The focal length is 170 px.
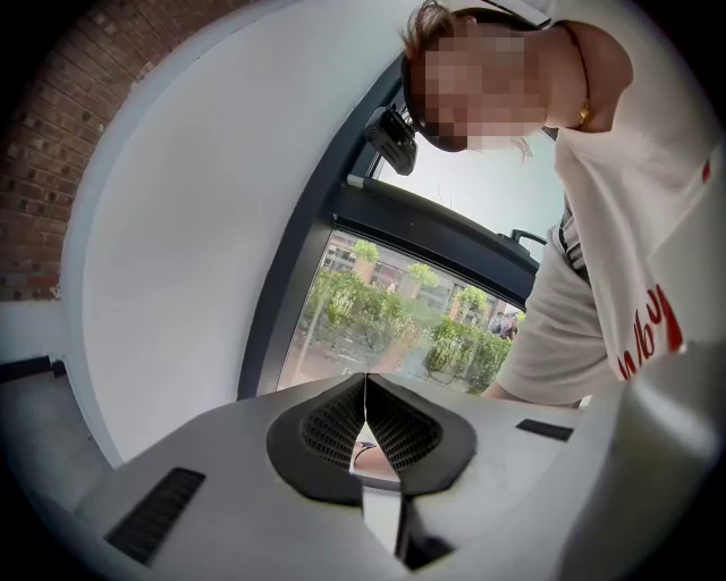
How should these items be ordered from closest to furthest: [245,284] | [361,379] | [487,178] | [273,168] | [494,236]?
[361,379], [273,168], [245,284], [494,236], [487,178]

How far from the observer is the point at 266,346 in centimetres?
27.3

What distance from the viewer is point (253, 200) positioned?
0.186 m

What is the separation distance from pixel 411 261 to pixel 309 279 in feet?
0.832

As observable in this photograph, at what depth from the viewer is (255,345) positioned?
10.73 inches

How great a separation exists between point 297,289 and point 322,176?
218mm

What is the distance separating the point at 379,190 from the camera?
0.305 meters

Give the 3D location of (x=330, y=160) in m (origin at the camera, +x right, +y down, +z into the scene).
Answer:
(-0.060, -0.231, 0.272)

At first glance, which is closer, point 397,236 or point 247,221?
point 247,221

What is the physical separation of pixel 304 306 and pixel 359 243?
20.6cm

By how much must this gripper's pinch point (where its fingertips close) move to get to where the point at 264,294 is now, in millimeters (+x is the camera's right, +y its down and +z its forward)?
(-178, -38, 162)

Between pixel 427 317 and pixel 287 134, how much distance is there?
0.498 m

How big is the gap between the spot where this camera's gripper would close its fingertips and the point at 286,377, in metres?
0.433

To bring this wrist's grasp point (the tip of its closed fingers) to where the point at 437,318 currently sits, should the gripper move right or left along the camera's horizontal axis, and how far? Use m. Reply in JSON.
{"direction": "right", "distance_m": 0.201}

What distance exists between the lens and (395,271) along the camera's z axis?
1.452 ft

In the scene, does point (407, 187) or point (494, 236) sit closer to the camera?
point (494, 236)

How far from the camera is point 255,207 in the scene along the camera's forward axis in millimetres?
195

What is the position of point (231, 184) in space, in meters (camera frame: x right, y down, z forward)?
(-0.144, -0.111, 0.144)

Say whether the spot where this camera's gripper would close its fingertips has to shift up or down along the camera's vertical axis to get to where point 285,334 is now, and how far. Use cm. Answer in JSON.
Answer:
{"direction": "down", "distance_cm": 5.0}

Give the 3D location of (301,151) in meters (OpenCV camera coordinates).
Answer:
(-0.098, -0.211, 0.220)

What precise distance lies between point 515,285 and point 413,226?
0.272m

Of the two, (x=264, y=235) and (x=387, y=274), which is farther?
(x=387, y=274)

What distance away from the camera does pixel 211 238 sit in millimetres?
150

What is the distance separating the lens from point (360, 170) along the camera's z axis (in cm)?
29.8

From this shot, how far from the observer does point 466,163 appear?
377 mm

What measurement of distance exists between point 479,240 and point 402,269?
0.644 ft

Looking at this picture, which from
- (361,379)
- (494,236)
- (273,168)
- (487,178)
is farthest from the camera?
(487,178)
